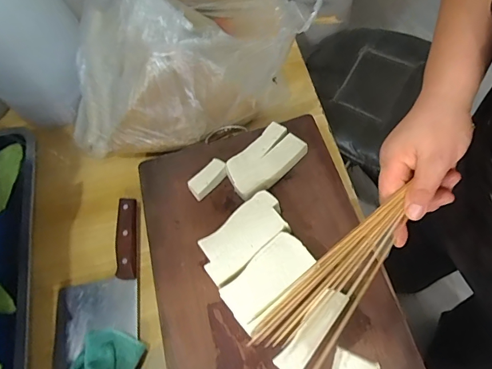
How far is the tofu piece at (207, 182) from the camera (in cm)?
59.4
